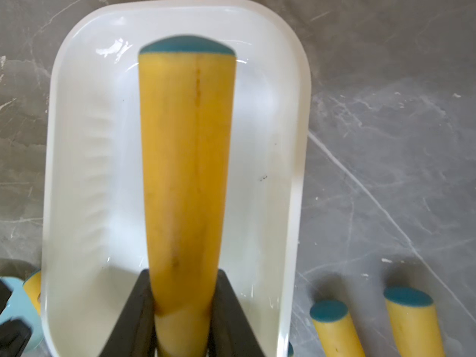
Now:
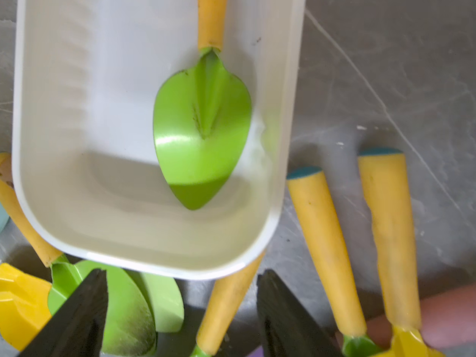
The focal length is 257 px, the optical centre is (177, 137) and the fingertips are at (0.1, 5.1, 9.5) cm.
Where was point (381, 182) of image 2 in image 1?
[411, 334]
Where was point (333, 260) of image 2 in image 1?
out of view
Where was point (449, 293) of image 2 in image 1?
out of view
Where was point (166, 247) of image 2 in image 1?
out of view
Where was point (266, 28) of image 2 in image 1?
[271, 169]
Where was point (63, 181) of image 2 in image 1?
[84, 303]
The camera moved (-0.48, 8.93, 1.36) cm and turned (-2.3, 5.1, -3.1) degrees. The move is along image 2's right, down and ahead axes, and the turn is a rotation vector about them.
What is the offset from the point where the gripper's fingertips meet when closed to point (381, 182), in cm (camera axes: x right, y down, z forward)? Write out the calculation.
Same point in image 1: (411, 334)
Lens distortion: small
Without the rotation = (411, 334) rotated by (2.3, -5.1, 3.1) degrees = (357, 316)
Parallax in y = 316 - 182 = 134 px
Pixels from centre = 316 - 137 = 179 px
Depth = (focal length * move down - pixels from centre * move ahead) / parallax = (257 * 8.93 - 179 * 1.36) / 134 = (2295.01 - 243.44) / 134 = 2051.57 / 134 = 15.3 cm
Right of the camera: about 12.2 cm
Down from the camera: about 2.5 cm
Offset = (right, down, depth) - fingertips = (12.2, 2.5, 15.3) - (0.1, 5.1, 9.5) = (12.1, -2.6, 5.8) cm
Between the fingers? no
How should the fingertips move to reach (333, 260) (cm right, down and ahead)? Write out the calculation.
Same point in image 1: out of view, so can't triangulate
Depth by eye: about 17.1 cm
Right of the camera: about 10.4 cm
Down from the camera: about 7.7 cm
Offset = (right, down, depth) - fingertips = (10.4, 7.7, 17.1) - (0.1, 5.1, 9.5) = (10.3, 2.6, 7.6) cm
Between the fingers? no
